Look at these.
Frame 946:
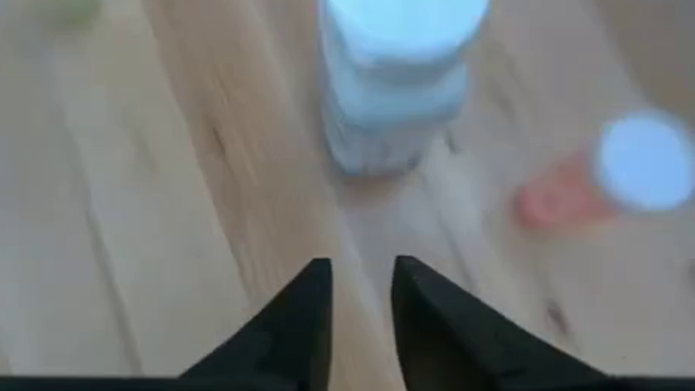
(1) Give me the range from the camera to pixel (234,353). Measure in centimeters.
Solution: around 6.4 centimeters
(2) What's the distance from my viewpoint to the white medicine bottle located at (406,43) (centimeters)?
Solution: around 11.5 centimeters
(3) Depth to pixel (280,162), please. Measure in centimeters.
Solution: around 19.3 centimeters
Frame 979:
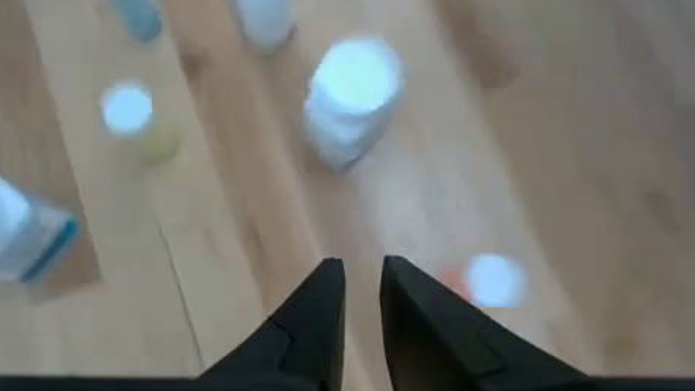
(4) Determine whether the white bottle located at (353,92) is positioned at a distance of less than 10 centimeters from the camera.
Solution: no
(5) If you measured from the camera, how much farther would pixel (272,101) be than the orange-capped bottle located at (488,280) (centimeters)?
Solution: around 7.8 centimeters
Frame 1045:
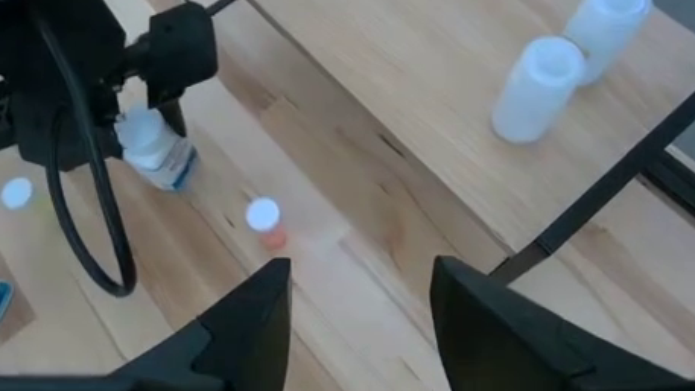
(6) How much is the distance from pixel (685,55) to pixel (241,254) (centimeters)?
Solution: around 35.7 centimeters
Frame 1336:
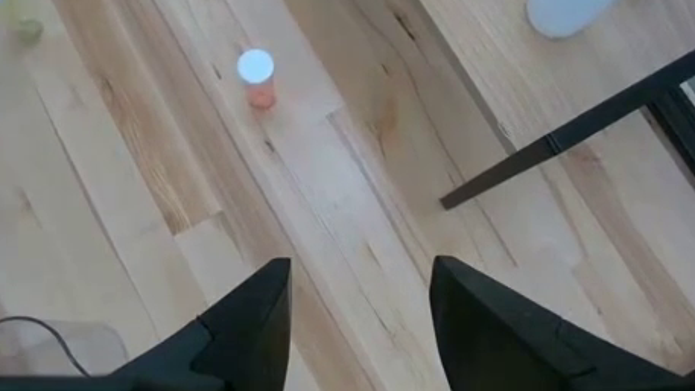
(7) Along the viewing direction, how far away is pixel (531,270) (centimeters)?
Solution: around 40.7 centimeters
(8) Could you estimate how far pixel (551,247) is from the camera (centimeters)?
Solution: around 41.2 centimeters
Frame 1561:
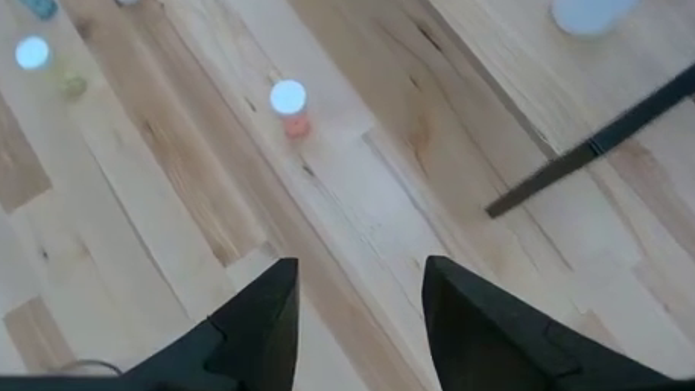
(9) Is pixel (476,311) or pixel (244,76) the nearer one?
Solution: pixel (476,311)
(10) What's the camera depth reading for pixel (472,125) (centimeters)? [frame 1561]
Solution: around 42.1 centimeters
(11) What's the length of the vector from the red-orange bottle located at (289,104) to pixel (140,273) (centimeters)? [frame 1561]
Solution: around 18.6 centimeters
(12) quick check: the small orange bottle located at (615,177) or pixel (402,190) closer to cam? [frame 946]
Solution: the small orange bottle located at (615,177)
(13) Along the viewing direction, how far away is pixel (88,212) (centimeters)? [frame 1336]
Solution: around 38.0 centimeters
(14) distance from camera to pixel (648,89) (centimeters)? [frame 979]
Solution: around 34.6 centimeters
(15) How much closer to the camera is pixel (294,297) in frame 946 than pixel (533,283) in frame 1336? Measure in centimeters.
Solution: 32.2 centimeters
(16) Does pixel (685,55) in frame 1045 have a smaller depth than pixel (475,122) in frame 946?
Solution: no
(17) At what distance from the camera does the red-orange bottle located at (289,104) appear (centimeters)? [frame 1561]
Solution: around 36.0 centimeters
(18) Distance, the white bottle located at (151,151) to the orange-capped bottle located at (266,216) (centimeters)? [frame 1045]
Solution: around 10.4 centimeters
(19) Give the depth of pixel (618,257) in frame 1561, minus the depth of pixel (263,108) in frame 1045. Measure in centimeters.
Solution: -8.9 centimeters
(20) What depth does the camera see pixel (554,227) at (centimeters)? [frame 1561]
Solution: around 40.3 centimeters
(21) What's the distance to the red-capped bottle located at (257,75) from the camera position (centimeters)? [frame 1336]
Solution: around 34.9 centimeters
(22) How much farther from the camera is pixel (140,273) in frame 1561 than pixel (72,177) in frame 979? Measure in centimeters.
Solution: 8.9 centimeters
